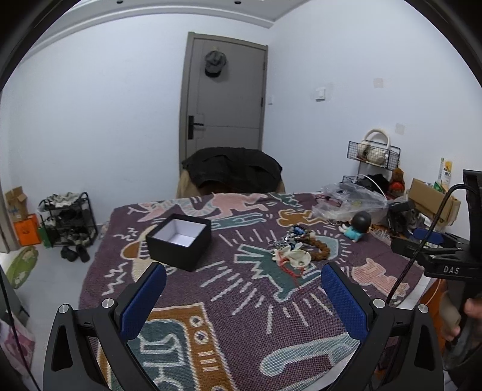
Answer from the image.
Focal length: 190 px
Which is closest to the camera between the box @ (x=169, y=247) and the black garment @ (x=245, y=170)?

The box is closer.

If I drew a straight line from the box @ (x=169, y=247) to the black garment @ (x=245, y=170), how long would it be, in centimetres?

Looks like 62.7 cm.

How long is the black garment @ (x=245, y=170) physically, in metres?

Around 0.484 m, longest side.

